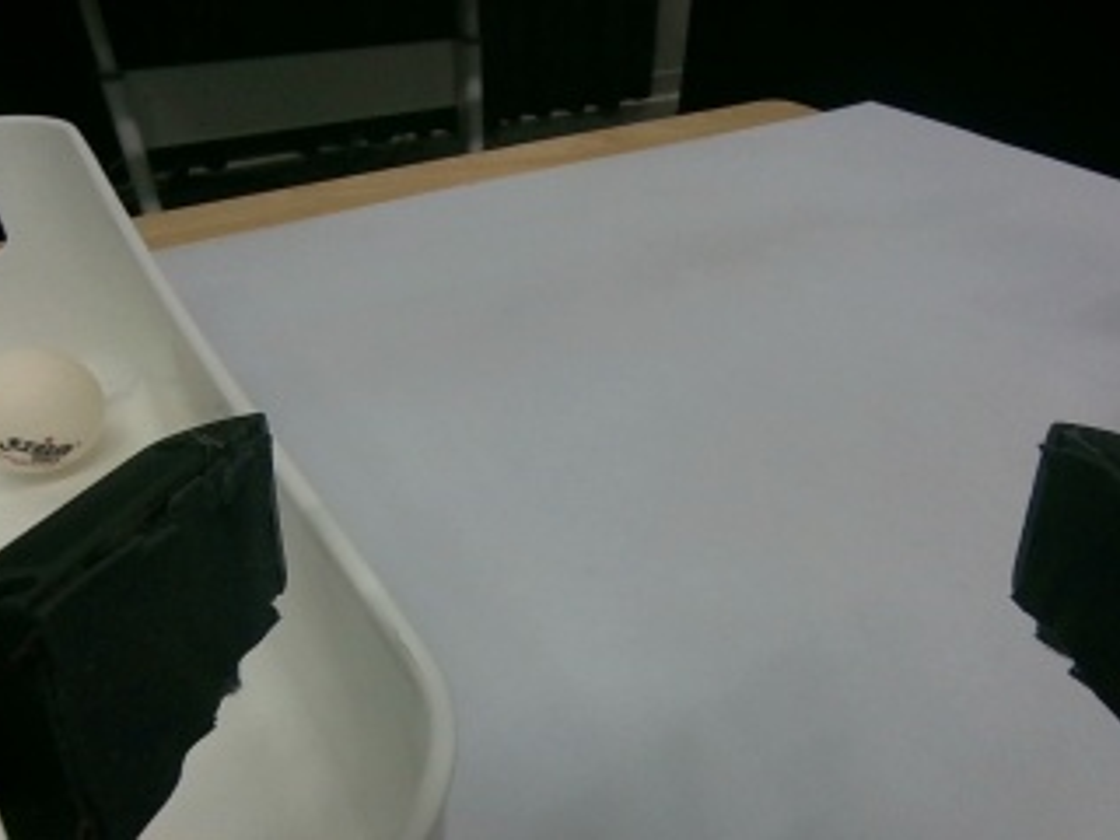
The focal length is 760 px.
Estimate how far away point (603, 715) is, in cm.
19.2
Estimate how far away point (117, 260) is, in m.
0.250
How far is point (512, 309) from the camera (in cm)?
35.1
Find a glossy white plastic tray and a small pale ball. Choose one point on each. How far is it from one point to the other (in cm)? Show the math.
Glossy white plastic tray: pixel (323, 761), depth ≈ 17.7 cm
Small pale ball: pixel (29, 393), depth ≈ 23.3 cm
Offset in the image plane ≈ 14.1 cm
Depth offset = 23.3 - 17.7 = 5.6 cm
Straight-line distance = sqrt(offset in the image plane^2 + depth offset^2) = sqrt(14.1^2 + 5.6^2) = 15.2 cm
